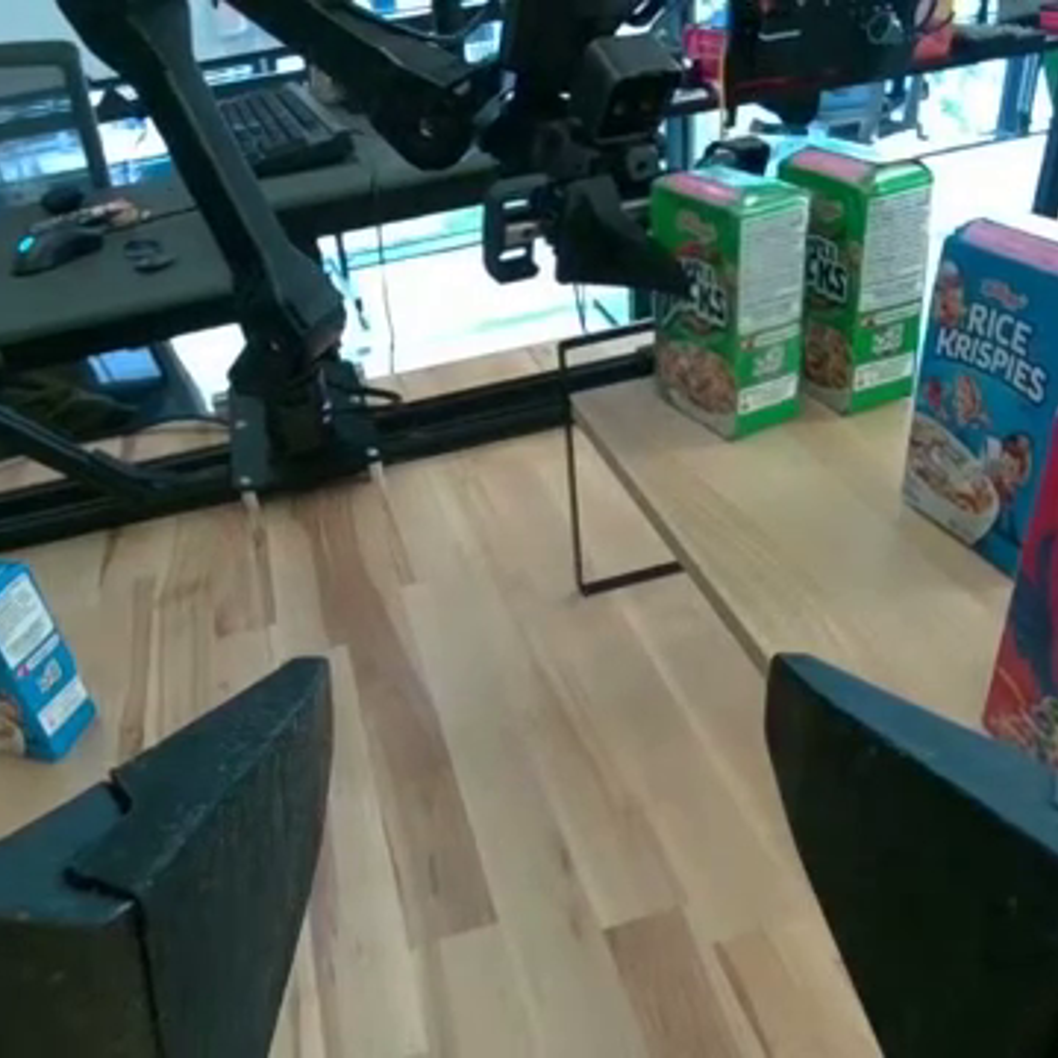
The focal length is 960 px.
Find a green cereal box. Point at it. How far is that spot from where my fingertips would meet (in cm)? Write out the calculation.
Where the fingertips would meet: pixel (564, 693), depth ≈ 10.9 cm
Green cereal box: pixel (724, 210), depth ≈ 44.1 cm
Forward = object depth − fingertip depth = 44.1 − 10.9 = 33.2 cm
Right of the fingertips ≈ 10.6 cm
Down from the fingertips ≈ -16.7 cm
Straight-line distance = √(forward² + right² + down²) = √(33.2² + 10.6² + (-16.7)²) = 38.6 cm
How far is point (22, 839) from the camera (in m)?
0.065
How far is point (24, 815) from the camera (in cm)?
54.1
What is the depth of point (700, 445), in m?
0.500
